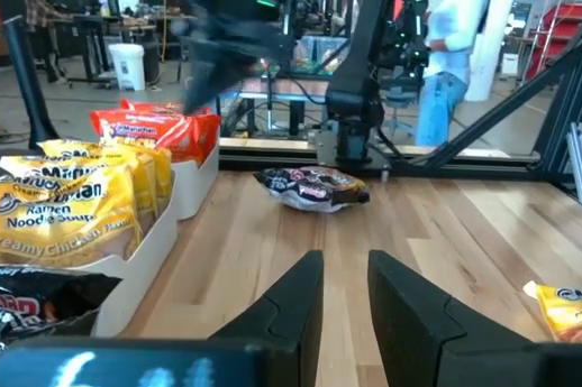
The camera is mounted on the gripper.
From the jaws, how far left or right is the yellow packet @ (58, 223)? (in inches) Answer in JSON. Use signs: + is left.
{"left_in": 9.1}
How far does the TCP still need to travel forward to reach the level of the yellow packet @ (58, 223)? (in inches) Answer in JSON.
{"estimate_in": 7.4}
